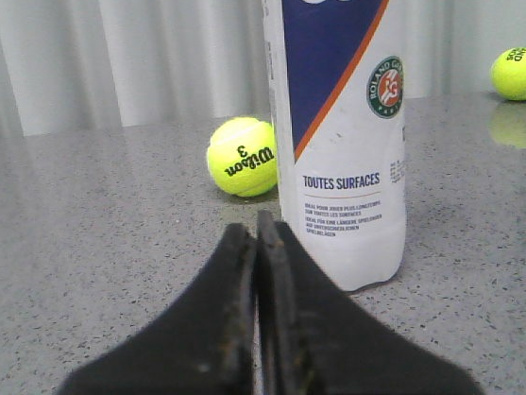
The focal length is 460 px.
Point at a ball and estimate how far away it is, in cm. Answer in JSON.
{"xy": [242, 149], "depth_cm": 36.0}
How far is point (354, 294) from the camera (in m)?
0.261
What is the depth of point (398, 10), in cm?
21.7
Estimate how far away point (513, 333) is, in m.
0.222
